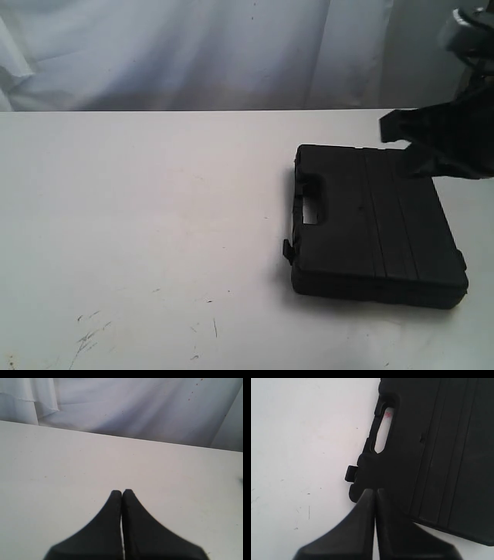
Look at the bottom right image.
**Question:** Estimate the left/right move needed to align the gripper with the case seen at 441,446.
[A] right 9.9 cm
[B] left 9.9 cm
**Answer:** A

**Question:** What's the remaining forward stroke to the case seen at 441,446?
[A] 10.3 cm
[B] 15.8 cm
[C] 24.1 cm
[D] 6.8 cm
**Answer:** B

